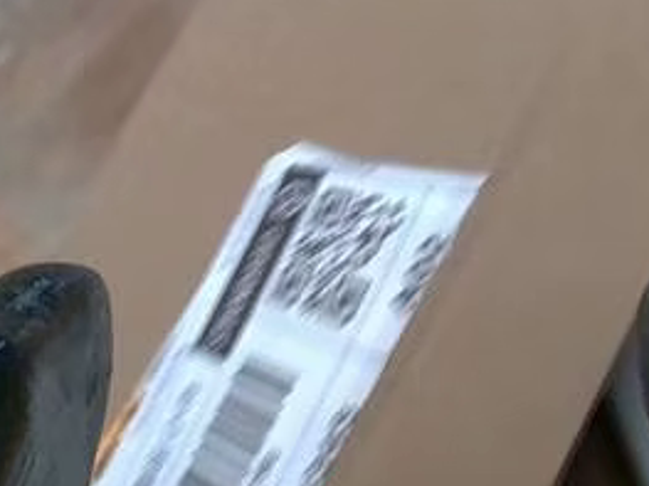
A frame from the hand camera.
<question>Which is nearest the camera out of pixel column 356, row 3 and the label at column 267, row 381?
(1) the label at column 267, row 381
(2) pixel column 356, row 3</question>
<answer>1</answer>
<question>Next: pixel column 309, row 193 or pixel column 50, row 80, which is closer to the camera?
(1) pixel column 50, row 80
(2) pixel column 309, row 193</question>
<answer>2</answer>
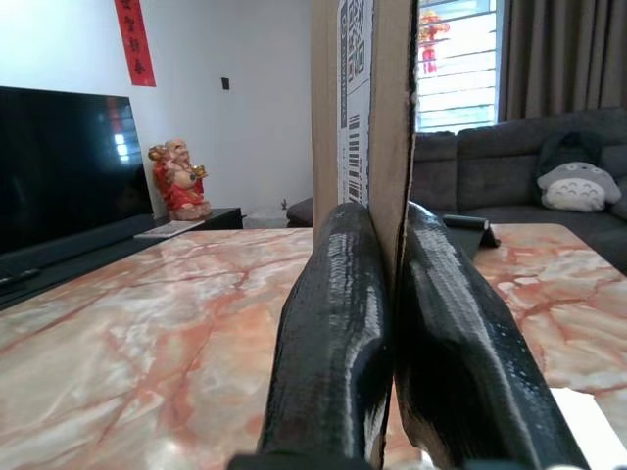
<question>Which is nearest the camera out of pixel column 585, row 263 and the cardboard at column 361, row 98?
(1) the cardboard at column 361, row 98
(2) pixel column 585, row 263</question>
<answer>1</answer>
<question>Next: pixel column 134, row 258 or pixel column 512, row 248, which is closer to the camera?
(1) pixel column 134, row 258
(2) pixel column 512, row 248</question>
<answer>2</answer>
